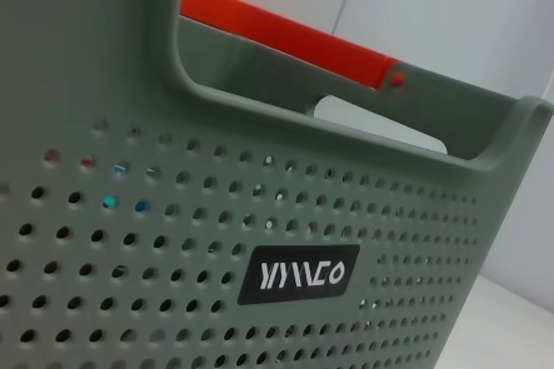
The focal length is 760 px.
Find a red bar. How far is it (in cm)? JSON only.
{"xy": [285, 38], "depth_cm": 53.0}
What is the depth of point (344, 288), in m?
0.295
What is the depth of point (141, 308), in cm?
22.9
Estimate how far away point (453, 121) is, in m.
0.442
